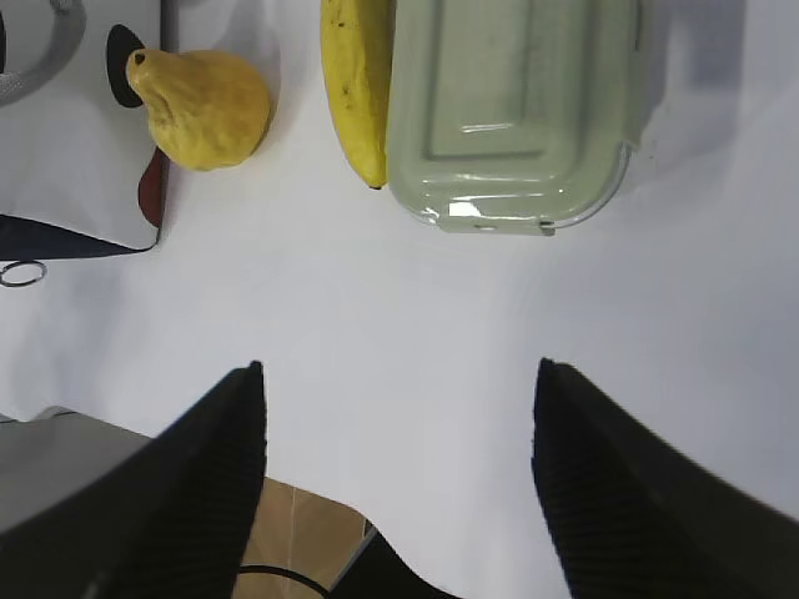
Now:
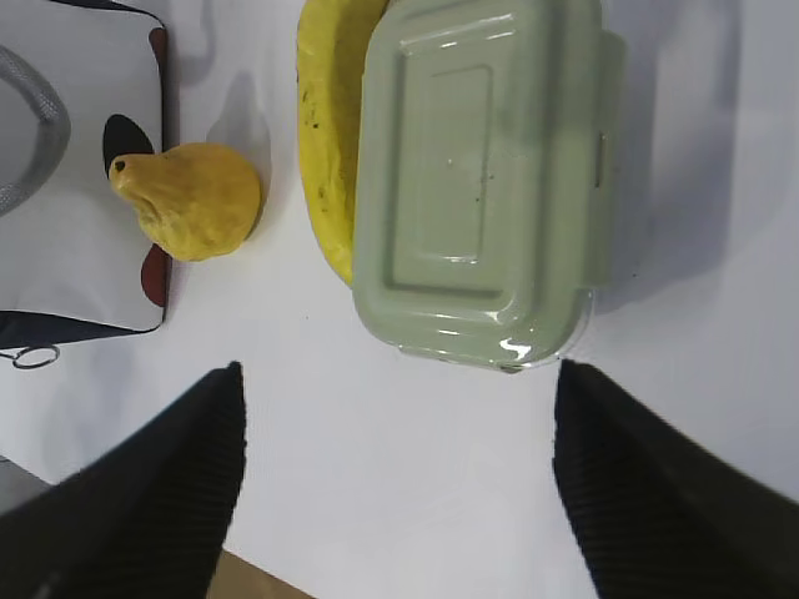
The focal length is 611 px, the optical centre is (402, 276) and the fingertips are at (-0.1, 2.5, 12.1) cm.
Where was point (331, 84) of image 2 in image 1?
out of view
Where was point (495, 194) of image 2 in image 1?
[537, 62]
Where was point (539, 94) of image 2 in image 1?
out of view
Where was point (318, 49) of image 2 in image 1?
out of view
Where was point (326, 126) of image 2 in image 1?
[352, 23]
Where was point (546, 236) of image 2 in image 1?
[589, 95]
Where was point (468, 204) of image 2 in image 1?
[510, 73]
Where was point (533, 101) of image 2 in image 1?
out of view
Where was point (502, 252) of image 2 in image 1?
[545, 115]
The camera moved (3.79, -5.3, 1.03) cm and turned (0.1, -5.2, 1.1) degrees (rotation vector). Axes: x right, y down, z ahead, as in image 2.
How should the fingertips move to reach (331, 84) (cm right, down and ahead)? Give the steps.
Match in image 1: out of view, so can't triangulate
Depth by eye ≈ 30.5 cm
Right of the camera = (x - centre x) · depth / focal length = (331 - 402) · 30.5 / 611 = -3.5 cm
Down from the camera = (y - centre y) · depth / focal length = (84 - 276) · 30.5 / 611 = -9.6 cm
Offset = (right, down, depth) - fingertips = (-3.5, -9.6, 30.5) - (-0.1, 2.5, 12.1) = (-3.4, -12.1, 18.4) cm
Would the fingertips close on that exact spot? no
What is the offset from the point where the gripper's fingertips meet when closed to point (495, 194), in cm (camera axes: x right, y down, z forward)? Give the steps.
Match in image 1: (537, 62)
Lens distortion: small
Without the rotation = (537, 62) rotated by (-0.1, 5.2, -1.1) degrees = (592, 55)
Disparity in y = 55 - 194 = -139 px
Pixels from centre = 55 - 276 = -221 px
Depth = (focal length · move down - pixels from centre · move ahead) / disparity = (611 · (-5.3) - (-221) · 1.03) / (-139) = (-3238.3 - (-227.63)) / (-139) = -3010.67 / (-139) = 21.7 cm
Right of the camera = (x - centre x) · depth / focal length = (495 - 402) · 21.7 / 611 = 3.3 cm
Down from the camera = (y - centre y) · depth / focal length = (194 - 276) · 21.7 / 611 = -2.9 cm
Offset = (right, down, depth) - fingertips = (3.3, -2.9, 21.7) - (-0.1, 2.5, 12.1) = (3.4, -5.4, 9.6) cm
Would the fingertips close on that exact spot? no
